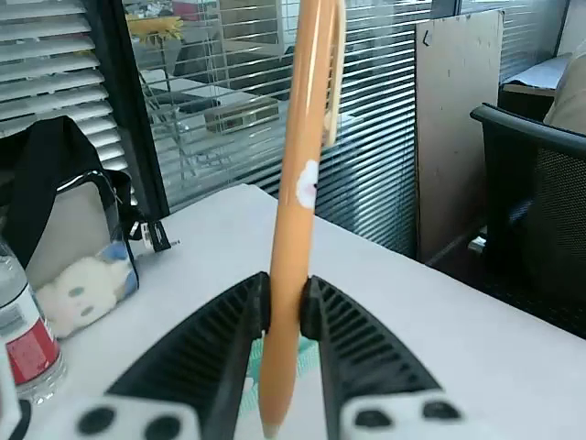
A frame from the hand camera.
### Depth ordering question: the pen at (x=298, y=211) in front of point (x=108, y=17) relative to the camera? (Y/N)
Y.

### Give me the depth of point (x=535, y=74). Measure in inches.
About 55.3 inches.

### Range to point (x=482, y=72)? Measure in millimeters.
1217 millimeters, roughly.

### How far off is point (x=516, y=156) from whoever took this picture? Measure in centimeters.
The camera is 57.2 centimeters from point (x=516, y=156).

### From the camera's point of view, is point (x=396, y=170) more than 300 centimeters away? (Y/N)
N.

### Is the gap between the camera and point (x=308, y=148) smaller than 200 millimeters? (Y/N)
Y.

